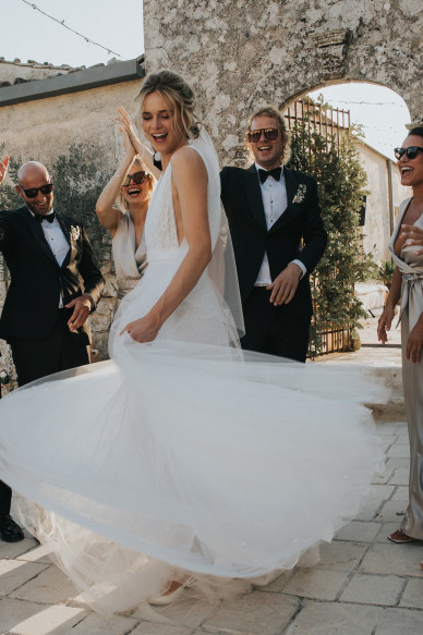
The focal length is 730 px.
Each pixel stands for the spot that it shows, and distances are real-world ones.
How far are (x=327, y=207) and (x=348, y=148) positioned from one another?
869mm

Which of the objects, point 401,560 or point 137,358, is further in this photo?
point 401,560

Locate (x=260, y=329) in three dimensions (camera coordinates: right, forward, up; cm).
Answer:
(29, 433, -7)

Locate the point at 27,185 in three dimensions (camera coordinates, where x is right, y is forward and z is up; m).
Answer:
(-1.09, 4.26, 0.79)

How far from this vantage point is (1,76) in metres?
13.1

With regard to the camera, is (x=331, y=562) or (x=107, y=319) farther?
(x=107, y=319)

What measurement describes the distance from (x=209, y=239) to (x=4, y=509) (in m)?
2.18

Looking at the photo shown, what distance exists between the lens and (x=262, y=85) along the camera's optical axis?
27.1 feet

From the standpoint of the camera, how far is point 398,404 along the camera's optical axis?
725 cm

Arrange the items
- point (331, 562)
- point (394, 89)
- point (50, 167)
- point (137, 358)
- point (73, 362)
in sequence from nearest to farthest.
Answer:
point (137, 358) → point (331, 562) → point (73, 362) → point (394, 89) → point (50, 167)

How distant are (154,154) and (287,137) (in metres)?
1.36

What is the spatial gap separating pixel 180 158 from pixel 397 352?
8.94 metres

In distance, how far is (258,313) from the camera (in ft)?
14.3

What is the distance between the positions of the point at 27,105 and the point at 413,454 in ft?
24.1

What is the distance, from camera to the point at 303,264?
170 inches

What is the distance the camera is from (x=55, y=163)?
358 inches

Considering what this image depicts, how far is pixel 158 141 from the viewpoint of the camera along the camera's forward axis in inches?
124

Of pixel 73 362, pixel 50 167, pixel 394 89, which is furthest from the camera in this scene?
pixel 50 167

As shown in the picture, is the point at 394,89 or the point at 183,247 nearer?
the point at 183,247

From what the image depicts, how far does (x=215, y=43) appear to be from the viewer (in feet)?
27.7

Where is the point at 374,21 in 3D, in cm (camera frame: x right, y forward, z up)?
(172, 759, 314)

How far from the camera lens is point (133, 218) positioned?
464cm

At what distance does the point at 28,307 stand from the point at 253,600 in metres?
2.08
